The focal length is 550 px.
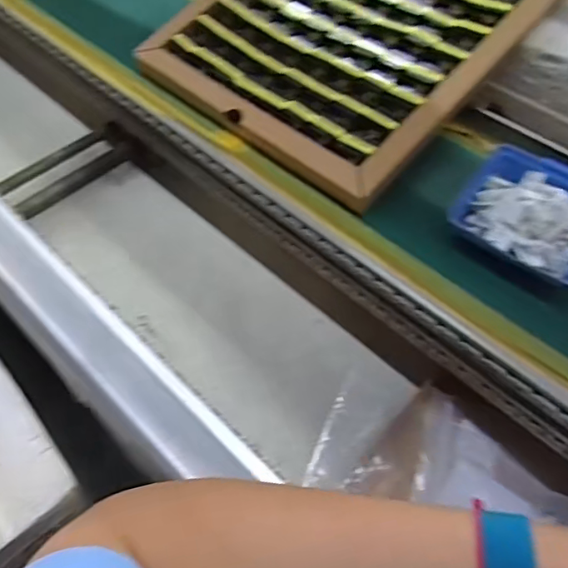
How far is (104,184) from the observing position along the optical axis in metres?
0.614

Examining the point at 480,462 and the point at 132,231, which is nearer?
the point at 480,462

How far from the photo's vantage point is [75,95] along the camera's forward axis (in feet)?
2.023

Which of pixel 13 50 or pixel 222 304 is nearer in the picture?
pixel 222 304

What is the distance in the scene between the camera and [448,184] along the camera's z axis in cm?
51.7

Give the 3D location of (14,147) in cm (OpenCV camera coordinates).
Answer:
(-33.8, -17.1, 65.2)

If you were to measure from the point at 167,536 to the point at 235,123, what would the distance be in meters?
0.346

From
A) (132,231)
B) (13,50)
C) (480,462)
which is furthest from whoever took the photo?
(13,50)

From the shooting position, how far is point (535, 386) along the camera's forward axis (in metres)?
0.397

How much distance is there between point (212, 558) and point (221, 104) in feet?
1.253

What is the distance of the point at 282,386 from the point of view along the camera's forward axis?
0.480 meters

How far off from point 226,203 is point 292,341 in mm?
149

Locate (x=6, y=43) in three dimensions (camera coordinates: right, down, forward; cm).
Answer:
(-36.3, -31.4, 66.9)

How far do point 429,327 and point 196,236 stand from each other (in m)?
0.260

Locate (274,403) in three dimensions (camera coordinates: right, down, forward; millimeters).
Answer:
(-9, 101, 473)

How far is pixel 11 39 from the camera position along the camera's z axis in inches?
25.84

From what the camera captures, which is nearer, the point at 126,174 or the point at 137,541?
the point at 137,541

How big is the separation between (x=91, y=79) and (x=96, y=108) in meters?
0.036

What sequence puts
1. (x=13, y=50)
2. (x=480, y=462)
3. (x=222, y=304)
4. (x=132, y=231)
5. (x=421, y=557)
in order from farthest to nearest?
(x=13, y=50)
(x=132, y=231)
(x=222, y=304)
(x=480, y=462)
(x=421, y=557)

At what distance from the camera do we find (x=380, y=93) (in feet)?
1.582

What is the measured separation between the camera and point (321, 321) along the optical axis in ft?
1.739

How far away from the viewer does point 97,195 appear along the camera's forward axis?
0.604m

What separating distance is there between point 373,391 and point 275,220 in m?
0.170
